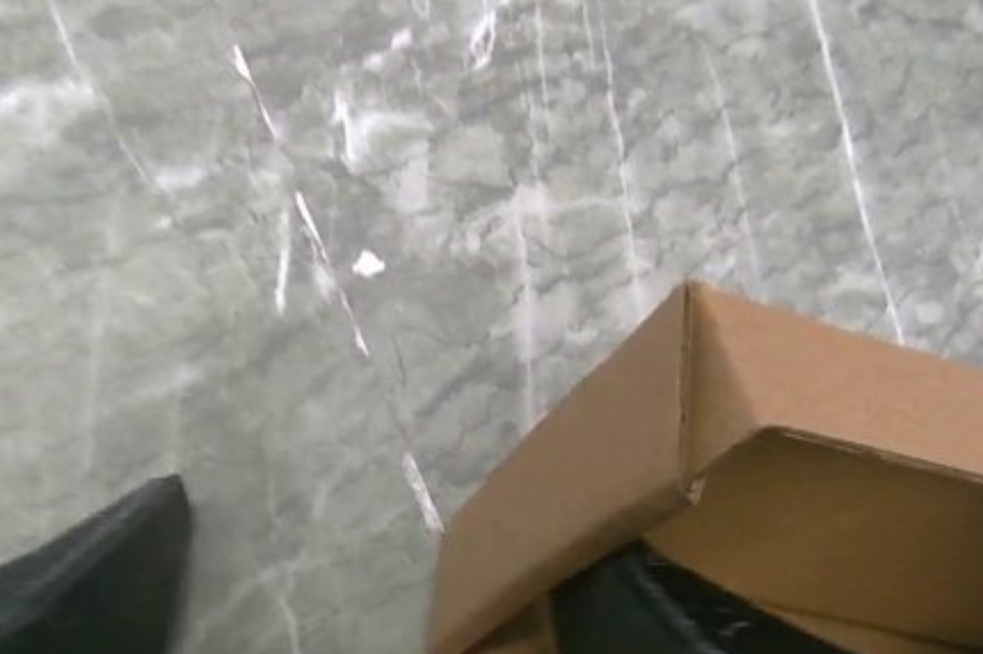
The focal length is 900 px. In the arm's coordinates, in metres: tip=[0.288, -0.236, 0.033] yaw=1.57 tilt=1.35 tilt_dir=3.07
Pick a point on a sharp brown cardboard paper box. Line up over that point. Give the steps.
Sharp brown cardboard paper box: at (908, 504)
Going straight down, the gripper lands at: (337, 540)
Offset right in the picture ≈ 0.068 m
Offset up in the picture ≈ -0.007 m (measured parallel to the ground, though from here the point appears above the landing spot)
Picture right, in the arm's axes = (cos(yaw), sin(yaw)) = (cos(1.57), sin(1.57)) = (0.001, 1.000)
Picture up, in the arm's axes = (-sin(yaw), cos(yaw)) = (-1.000, 0.001)
Move = offset right × picture right + offset up × picture up = 0.068 × (0.001, 1.000) + (-0.007) × (-1.000, 0.001) = (0.007, 0.068) m
New position = tip + move = (0.288, -0.236) + (0.007, 0.068) = (0.295, -0.168) m
Length of the move = √(0.007² + 0.068²) = 0.068 m
Lined up before moving (within 0.02 m)? 0.068 ≥ 0.02, so no
